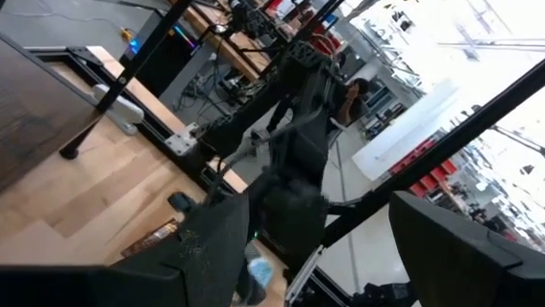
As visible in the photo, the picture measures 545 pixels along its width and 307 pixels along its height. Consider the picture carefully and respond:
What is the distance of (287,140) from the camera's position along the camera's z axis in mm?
407

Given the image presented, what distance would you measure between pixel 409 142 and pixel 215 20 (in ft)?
11.94

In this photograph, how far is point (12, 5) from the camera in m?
2.10

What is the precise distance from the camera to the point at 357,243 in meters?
3.51

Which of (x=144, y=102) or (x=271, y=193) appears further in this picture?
(x=144, y=102)

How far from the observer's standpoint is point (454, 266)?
0.07 m

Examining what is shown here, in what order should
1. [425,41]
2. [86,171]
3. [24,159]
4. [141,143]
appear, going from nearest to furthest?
1. [24,159]
2. [86,171]
3. [141,143]
4. [425,41]

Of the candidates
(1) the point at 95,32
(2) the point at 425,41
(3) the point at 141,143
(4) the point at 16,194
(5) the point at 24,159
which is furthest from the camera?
(2) the point at 425,41

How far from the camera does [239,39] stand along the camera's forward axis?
245.3 centimetres

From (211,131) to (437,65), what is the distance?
15.923 ft

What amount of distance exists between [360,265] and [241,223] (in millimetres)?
3401

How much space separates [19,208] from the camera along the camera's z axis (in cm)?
43.6

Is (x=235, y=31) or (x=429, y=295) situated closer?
(x=429, y=295)

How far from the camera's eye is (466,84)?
4.33 meters

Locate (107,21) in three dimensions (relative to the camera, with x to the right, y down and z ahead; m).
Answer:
(-1.538, -1.228, 2.950)

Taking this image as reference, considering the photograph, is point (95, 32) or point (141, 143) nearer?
point (141, 143)

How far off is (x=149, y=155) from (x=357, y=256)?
118.51 inches

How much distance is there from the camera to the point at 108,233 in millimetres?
507

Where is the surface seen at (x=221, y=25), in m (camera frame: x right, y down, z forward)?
(-0.370, -0.934, 2.285)

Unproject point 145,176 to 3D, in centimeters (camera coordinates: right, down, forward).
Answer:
(-26.2, 4.8, 65.7)

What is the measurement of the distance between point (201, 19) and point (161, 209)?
5.941 feet

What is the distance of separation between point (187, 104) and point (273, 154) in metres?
2.60

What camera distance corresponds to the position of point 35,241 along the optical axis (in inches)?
16.61
